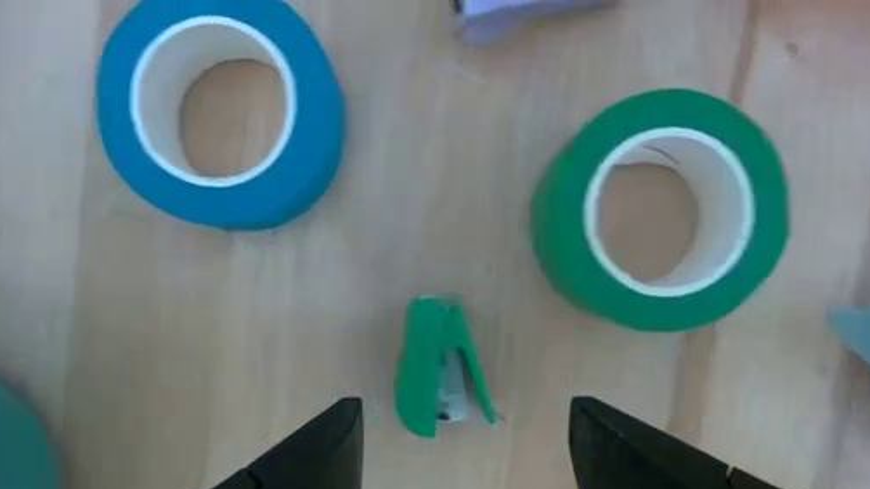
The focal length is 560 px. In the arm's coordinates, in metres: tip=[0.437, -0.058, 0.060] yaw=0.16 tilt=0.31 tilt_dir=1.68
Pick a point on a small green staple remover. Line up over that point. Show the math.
Small green staple remover: at (439, 368)
Going straight down, the gripper lands at: (446, 380)
Offset right in the image ≈ -0.001 m
Offset up in the image ≈ 0.003 m
Image right, in the arm's axes = (cos(yaw), sin(yaw)) = (cos(0.16), sin(0.16)) = (0.987, 0.159)
Image up, in the arm's axes = (-sin(yaw), cos(yaw)) = (-0.159, 0.987)
Move = offset right × image right + offset up × image up = -0.001 × (0.987, 0.159) + 0.003 × (-0.159, 0.987) = (-0.001, 0.003) m
Goal = tip + move = (0.437, -0.058) + (-0.001, 0.003) = (0.436, -0.055) m
Distance to move = √((-0.001)² + 0.003²) = 0.003 m
Lined up already (within 0.02 m)? 0.003 < 0.02, so yes
